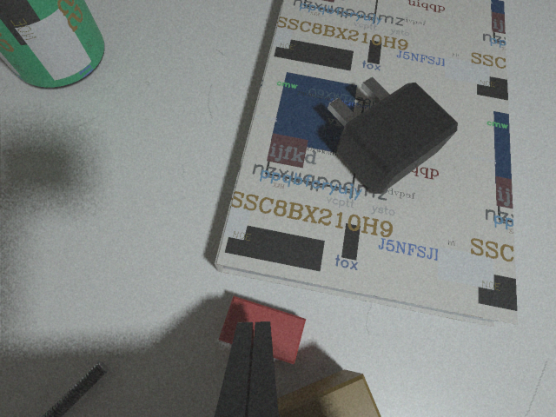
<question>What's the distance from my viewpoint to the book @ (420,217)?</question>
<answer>About 17.5 cm.</answer>
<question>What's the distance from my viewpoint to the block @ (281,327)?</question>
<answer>About 16.0 cm.</answer>
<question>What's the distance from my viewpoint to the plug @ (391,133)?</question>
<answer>About 16.1 cm.</answer>
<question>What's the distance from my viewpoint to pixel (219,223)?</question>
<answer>About 18.8 cm.</answer>
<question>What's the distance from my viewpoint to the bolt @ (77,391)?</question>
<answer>About 15.2 cm.</answer>
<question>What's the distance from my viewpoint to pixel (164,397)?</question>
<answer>About 15.9 cm.</answer>
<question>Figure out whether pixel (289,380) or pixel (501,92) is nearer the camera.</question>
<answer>Pixel (289,380).</answer>
